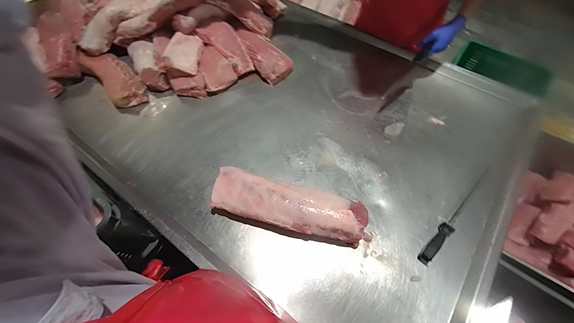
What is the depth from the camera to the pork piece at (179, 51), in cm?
97.7
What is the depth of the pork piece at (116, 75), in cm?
99.3
